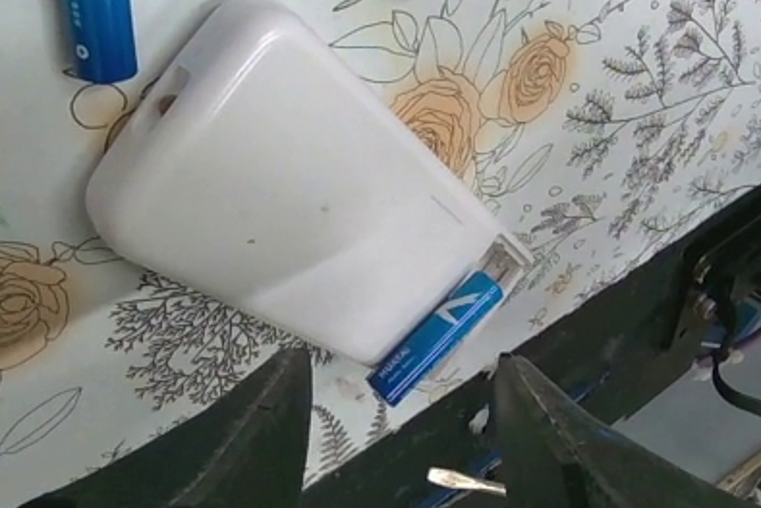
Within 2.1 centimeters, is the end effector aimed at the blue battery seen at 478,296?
No
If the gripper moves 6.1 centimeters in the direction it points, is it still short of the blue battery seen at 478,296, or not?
No
